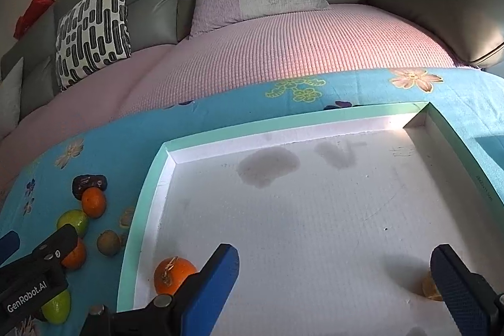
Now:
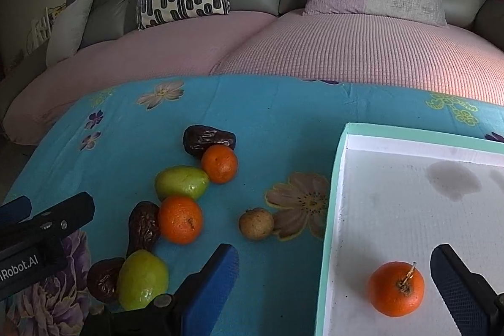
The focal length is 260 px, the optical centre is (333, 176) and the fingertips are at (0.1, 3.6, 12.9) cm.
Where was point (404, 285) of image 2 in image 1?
[166, 277]
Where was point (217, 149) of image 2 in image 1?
[88, 192]
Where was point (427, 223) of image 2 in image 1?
[227, 216]
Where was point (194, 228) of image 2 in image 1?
[77, 256]
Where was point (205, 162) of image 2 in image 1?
[82, 204]
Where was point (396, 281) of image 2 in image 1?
[161, 274]
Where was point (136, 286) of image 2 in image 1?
[51, 309]
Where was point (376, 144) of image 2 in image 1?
[196, 152]
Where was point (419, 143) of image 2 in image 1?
[234, 140]
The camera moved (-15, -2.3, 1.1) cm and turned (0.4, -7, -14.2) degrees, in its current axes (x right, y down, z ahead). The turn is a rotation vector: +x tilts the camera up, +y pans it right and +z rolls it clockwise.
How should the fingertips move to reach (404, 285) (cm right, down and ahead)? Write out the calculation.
In image 1: (166, 277)
Lens distortion: too large to triangulate
Depth by eye ≈ 14.0 cm
Right of the camera ≈ 4.3 cm
Down from the camera ≈ 6.5 cm
Offset = (right, down, depth) − fingertips = (4.3, 6.5, 14.0) − (0.1, 3.6, 12.9) = (4.2, 2.9, 1.1) cm
Would closing now pinch that exact spot? no
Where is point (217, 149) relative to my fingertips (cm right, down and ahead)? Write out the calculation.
In image 1: (88, 192)
Lens distortion: too large to triangulate
Depth by eye ≈ 22.2 cm
Right of the camera ≈ -10.7 cm
Down from the camera ≈ -2.4 cm
Offset = (right, down, depth) − fingertips = (-10.7, -2.4, 22.2) − (0.1, 3.6, 12.9) = (-10.8, -6.0, 9.3) cm
Would closing now pinch that exact spot? no
